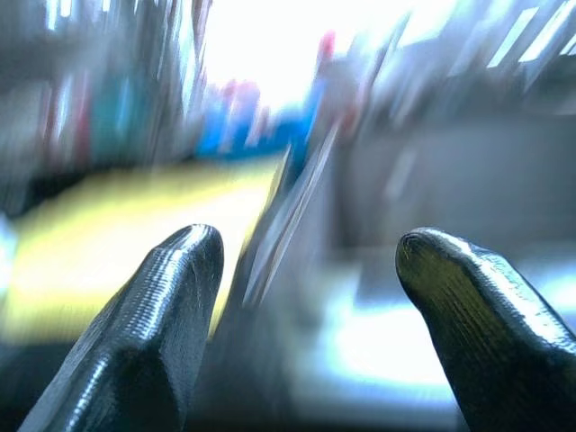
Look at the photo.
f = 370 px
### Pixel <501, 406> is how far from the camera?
approximately 6.2 centimetres

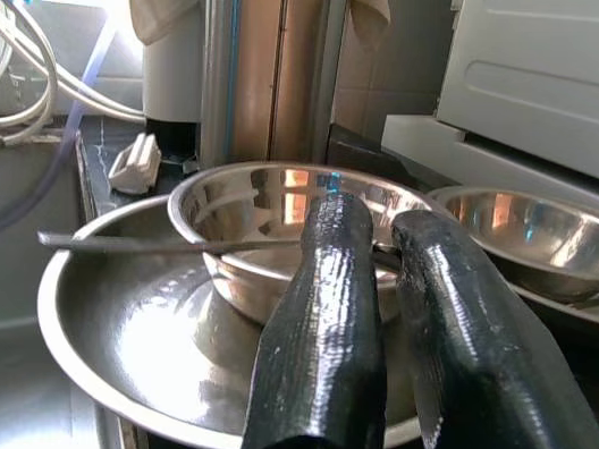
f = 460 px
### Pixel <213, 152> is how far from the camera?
approximately 37.1 centimetres

